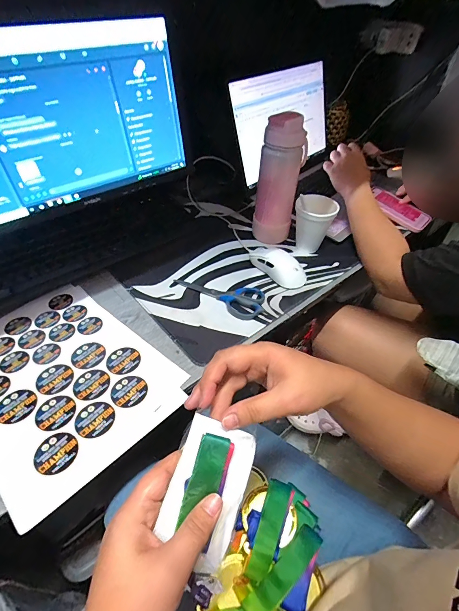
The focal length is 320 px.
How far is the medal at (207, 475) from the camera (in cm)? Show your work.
Edge pixels: (245, 431), (194, 572)
Actual size ≈ 12.0 cm
Apparent size = √((245 - 194)² + (572 - 431)²) = 150 px
Distance = focal length · actual size / apparent size = 320 · 12.0 / 150 = 25.6 cm
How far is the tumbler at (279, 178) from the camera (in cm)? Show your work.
Edge pixels: (291, 111), (268, 244)
Actual size ≈ 24.7 cm
Apparent size = √((291 - 268)² + (244 - 111)²) = 135 px
Distance = focal length · actual size / apparent size = 320 · 24.7 / 135 = 58.5 cm
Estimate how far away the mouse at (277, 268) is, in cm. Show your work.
Edge pixels: (256, 248), (303, 285)
Actual size ≈ 10.8 cm
Apparent size = √((303 - 256)² + (285 - 248)²) = 60 px
Distance = focal length · actual size / apparent size = 320 · 10.8 / 60 = 57.6 cm
